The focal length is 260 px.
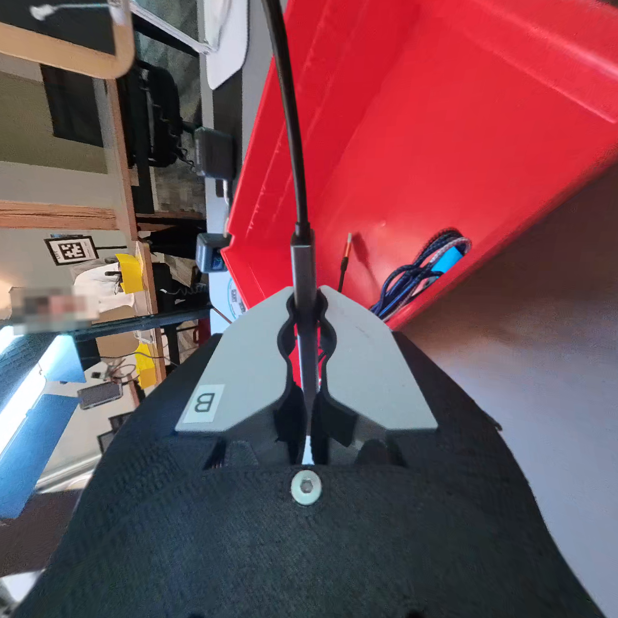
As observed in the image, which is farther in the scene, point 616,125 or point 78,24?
point 78,24

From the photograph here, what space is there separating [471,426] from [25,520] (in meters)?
0.963

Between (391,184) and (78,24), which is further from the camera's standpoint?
(78,24)

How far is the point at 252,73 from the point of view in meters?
0.397

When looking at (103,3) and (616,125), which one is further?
(103,3)

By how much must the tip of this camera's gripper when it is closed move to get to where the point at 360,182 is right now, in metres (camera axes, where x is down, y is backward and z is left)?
(-0.124, -0.130, -0.055)

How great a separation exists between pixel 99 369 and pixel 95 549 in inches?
123.61

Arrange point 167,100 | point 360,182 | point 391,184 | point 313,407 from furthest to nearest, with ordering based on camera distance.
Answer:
point 167,100 → point 360,182 → point 391,184 → point 313,407

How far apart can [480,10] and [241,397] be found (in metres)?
0.249

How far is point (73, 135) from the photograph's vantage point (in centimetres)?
176.4

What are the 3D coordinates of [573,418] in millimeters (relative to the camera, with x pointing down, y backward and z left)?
(73, -174, -177)

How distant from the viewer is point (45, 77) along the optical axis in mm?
1598

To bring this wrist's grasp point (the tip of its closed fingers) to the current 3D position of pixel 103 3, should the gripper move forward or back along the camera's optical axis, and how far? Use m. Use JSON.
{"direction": "forward", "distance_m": 0.181}

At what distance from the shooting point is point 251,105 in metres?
0.413

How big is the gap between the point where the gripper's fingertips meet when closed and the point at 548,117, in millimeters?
184

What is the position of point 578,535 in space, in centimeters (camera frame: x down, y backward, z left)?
(15.8, -18.1, -18.8)

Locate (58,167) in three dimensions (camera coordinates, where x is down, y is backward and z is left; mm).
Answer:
(-2438, -4458, 4314)

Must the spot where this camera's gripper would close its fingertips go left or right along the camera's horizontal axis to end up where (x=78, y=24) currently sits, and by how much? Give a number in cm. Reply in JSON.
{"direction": "left", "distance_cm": 28.9}

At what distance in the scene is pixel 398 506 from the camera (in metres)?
0.047

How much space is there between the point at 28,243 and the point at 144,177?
15.701 ft

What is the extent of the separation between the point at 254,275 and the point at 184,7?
324.2 cm

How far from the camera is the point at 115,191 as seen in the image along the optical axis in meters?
1.633

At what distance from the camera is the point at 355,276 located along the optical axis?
11.70 inches

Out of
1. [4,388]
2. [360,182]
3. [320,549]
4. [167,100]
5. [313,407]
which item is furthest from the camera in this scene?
[167,100]

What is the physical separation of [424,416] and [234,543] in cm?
4.9

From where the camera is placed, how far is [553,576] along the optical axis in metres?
0.042

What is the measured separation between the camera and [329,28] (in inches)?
7.78
